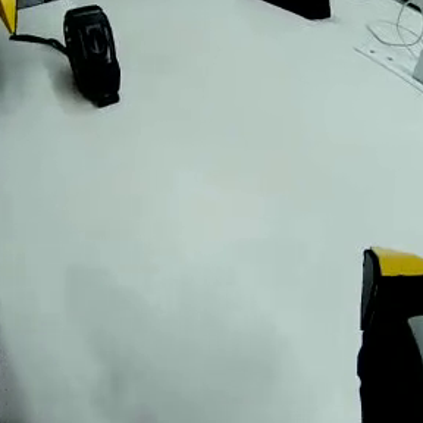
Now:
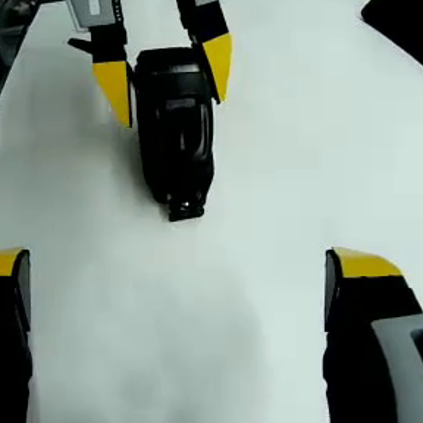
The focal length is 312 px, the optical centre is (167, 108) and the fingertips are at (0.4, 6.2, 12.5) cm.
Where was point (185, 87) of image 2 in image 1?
[94, 18]
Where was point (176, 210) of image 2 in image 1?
[101, 100]
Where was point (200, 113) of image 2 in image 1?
[104, 33]
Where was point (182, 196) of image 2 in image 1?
[103, 88]
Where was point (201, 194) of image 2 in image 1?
[115, 86]
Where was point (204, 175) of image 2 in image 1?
[114, 72]
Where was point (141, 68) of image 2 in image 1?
[67, 17]
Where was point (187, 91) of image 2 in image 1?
[95, 20]
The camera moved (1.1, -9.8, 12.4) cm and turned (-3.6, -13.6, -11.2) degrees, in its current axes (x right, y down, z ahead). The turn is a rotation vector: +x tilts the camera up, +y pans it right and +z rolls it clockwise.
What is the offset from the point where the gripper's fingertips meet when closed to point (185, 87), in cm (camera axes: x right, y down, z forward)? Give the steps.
In image 1: (94, 18)
Lens distortion: small
With the camera's turn undone = (94, 18) rotated by (3.6, 13.6, 11.2) degrees = (189, -7)
Shift in y = -7 - 87 = -94 px
Pixels from centre = -7 - 108 = -115 px
Depth = (focal length × move down - pixels from centre × move ahead) / shift = (312 × (-9.8) - (-115) × 12.4) / (-94) = (-3057.6 - (-1426)) / (-94) = -1631.6 / (-94) = 17.4 cm
Right of the camera = (x - centre x) × depth / focal length = (185 - 167) × 17.4 / 312 = 1.0 cm
Down from the camera = (y - centre y) × depth / focal length = (87 - 108) × 17.4 / 312 = -1.2 cm
Offset = (right, down, depth) - fingertips = (1.0, -1.2, 17.4) - (0.4, 6.2, 12.5) = (0.6, -7.4, 4.9) cm
Is that point where the fingertips would close? no
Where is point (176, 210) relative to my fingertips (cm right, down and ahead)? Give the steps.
In image 1: (101, 100)
Lens distortion: small
With the camera's turn undone = (101, 100) rotated by (3.6, 13.6, 11.2) degrees = (180, 75)
Shift in y = 75 - 210 = -135 px
Pixels from centre = 75 - 108 = -33 px
Depth = (focal length × move down - pixels from centre × move ahead) / shift = (312 × (-9.8) - (-33) × 12.4) / (-135) = (-3057.6 - (-409.2)) / (-135) = -2648.4 / (-135) = 19.6 cm
Right of the camera ≈ 0.6 cm
Down from the camera ≈ 6.7 cm
Offset = (right, down, depth) - fingertips = (0.6, 6.7, 19.6) - (0.4, 6.2, 12.5) = (0.2, 0.5, 7.1) cm
Is that point where the fingertips would close? no
